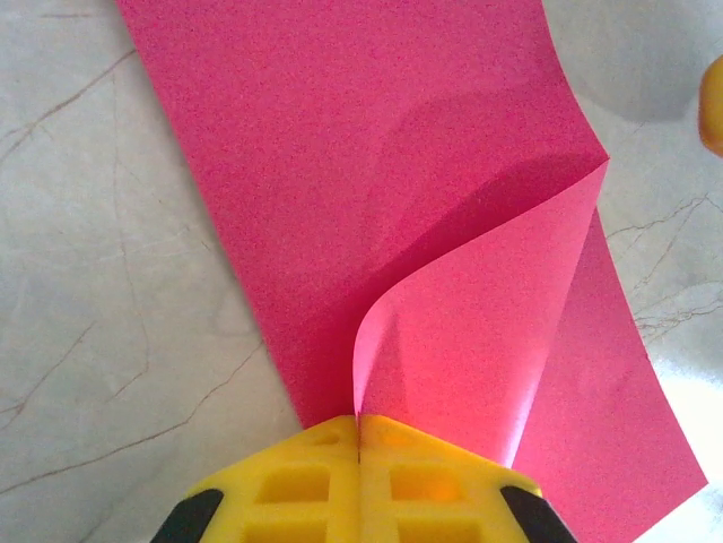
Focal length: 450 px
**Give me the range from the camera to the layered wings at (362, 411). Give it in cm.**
No layered wings in this image

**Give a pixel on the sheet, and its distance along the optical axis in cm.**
(395, 170), 9.4cm

